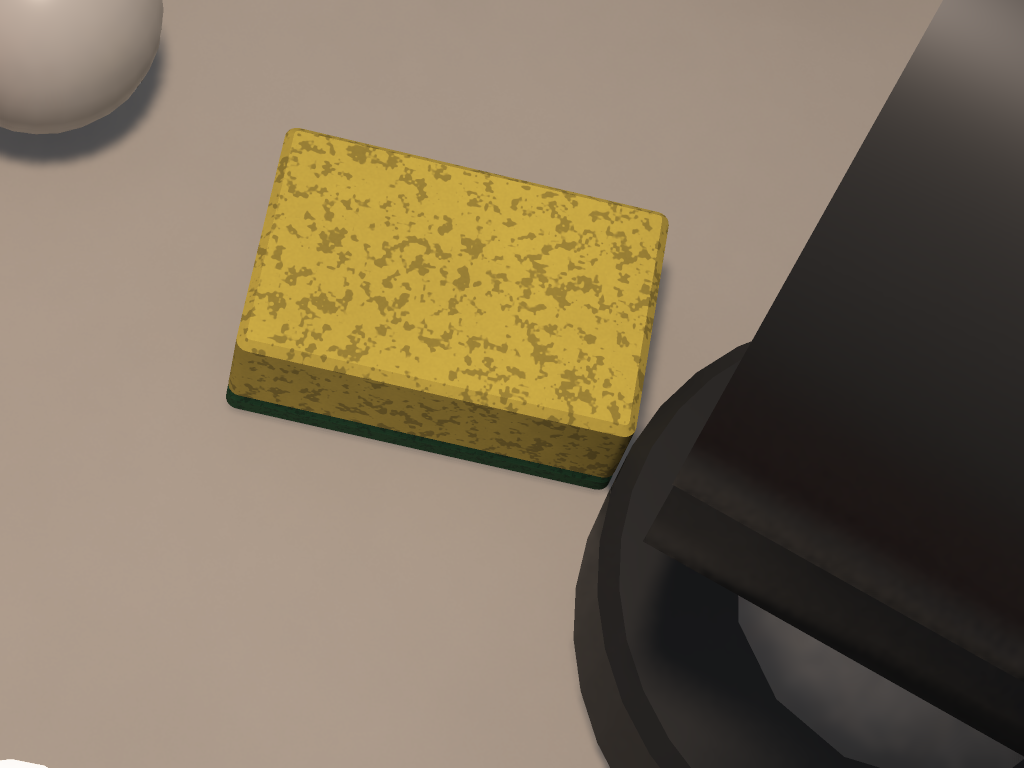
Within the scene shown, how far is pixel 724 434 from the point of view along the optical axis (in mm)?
326

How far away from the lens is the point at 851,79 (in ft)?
2.30

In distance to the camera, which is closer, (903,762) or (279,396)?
(903,762)

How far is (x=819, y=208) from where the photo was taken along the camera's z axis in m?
0.68

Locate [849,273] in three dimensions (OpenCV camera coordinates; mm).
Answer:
(38, -12, 306)

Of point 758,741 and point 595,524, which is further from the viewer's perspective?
point 595,524

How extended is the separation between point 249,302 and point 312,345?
0.02 m

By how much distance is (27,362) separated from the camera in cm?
62.6

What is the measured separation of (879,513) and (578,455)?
0.30 m

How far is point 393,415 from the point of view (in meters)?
0.62

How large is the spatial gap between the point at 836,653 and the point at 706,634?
0.141 feet

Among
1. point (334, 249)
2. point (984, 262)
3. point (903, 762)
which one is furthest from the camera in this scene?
point (334, 249)

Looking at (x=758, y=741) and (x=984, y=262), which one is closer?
(x=984, y=262)

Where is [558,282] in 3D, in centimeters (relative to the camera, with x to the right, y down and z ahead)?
(1.1, -2.3, 62.2)

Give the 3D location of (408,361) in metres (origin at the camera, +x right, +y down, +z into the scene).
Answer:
(-0.023, -0.005, 0.606)

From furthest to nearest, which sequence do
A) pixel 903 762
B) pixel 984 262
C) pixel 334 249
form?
1. pixel 334 249
2. pixel 903 762
3. pixel 984 262

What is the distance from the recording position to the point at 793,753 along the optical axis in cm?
57.9

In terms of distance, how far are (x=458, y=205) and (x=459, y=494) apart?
0.218ft

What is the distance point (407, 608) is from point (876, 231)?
32.6 cm

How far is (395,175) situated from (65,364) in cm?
8.7

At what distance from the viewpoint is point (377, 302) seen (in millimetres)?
612

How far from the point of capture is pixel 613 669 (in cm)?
58.4

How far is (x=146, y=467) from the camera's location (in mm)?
620
